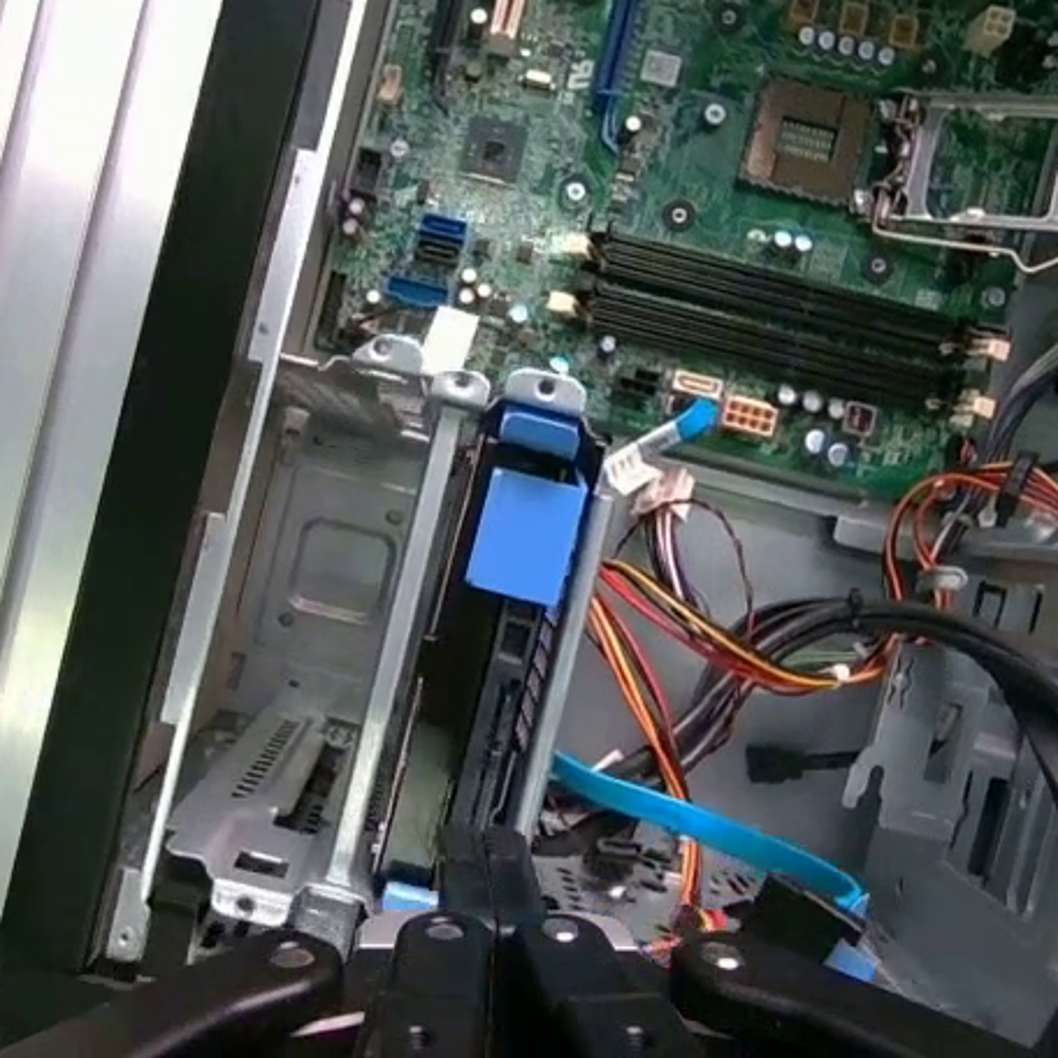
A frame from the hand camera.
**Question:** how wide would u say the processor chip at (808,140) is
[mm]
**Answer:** I'd say 41 mm.

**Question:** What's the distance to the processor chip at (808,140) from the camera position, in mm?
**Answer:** That's 334 mm.

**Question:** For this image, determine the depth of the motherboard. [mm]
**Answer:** The camera is 336 mm from the motherboard.

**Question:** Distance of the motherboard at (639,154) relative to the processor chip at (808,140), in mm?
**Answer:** It comes to 62 mm.

